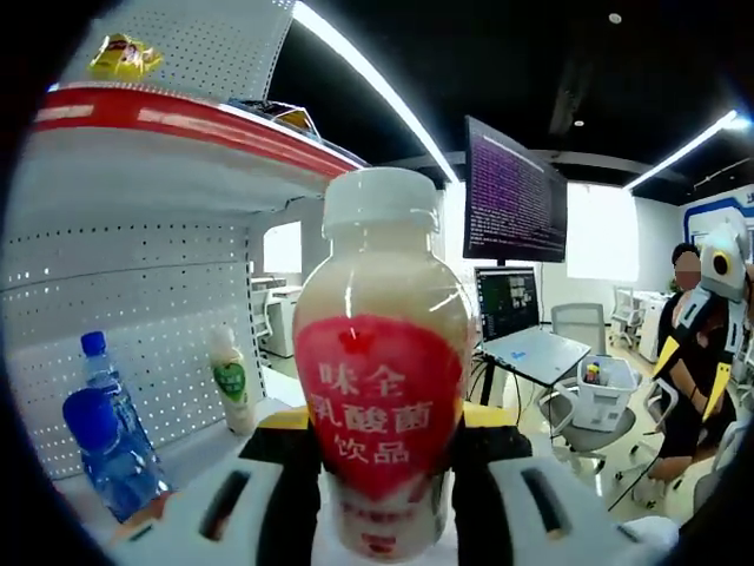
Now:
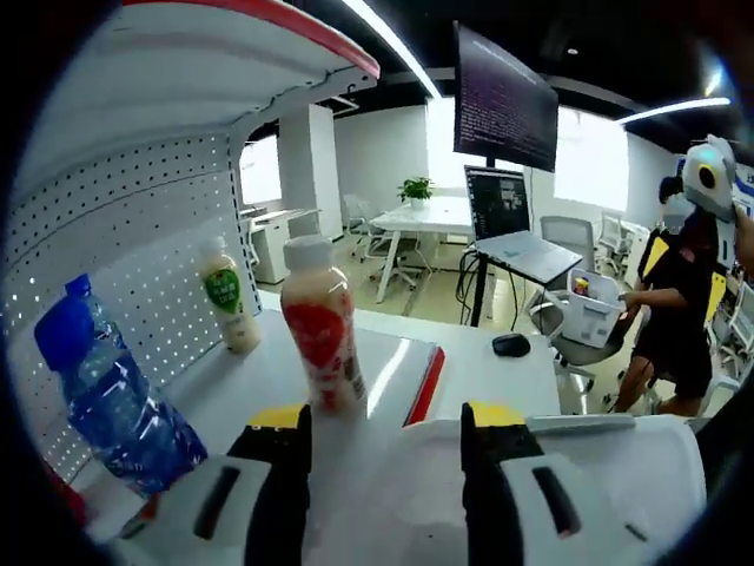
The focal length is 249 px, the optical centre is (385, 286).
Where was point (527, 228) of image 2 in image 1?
[536, 323]
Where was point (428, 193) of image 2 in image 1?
hidden
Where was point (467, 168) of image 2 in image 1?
[477, 269]
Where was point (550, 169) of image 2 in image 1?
[560, 259]
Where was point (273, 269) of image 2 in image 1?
[286, 343]
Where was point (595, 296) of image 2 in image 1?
[606, 380]
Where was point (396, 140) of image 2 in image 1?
hidden
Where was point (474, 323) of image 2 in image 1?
hidden
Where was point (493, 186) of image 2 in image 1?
[502, 285]
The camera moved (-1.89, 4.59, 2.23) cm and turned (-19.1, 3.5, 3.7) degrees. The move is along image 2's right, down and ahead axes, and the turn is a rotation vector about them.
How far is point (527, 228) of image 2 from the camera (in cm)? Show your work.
Same point in image 1: (536, 323)
Lens distortion: too large to triangulate
Depth ≈ 80.2 cm
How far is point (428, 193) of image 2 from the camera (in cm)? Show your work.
Same point in image 1: hidden, so can't triangulate
Depth ≈ 252.0 cm
